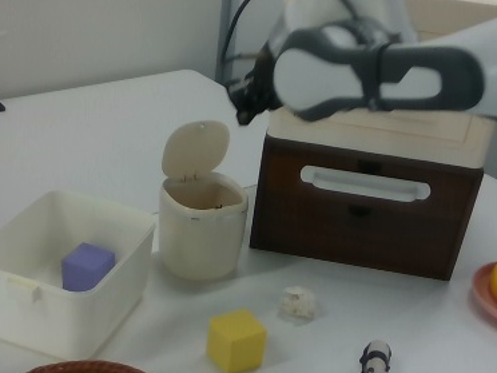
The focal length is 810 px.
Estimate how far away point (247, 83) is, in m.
1.098
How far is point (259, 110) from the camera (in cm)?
116.4
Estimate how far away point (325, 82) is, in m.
0.851
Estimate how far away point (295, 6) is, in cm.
97.3
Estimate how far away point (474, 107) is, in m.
0.759
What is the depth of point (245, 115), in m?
1.179
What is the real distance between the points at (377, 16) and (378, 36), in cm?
2.5
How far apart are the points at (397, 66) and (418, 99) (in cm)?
3.9
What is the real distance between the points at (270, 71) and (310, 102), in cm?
19.8
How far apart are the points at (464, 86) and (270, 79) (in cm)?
36.3
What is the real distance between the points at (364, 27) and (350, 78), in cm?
10.4
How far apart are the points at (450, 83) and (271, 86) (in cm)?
35.7
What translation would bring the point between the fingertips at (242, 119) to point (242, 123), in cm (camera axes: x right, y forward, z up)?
0.0, -1.1, -0.8
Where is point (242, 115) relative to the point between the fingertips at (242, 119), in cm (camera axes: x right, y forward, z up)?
-0.1, -2.9, 0.0
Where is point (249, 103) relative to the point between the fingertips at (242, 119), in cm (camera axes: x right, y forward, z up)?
0.7, -5.1, 1.3
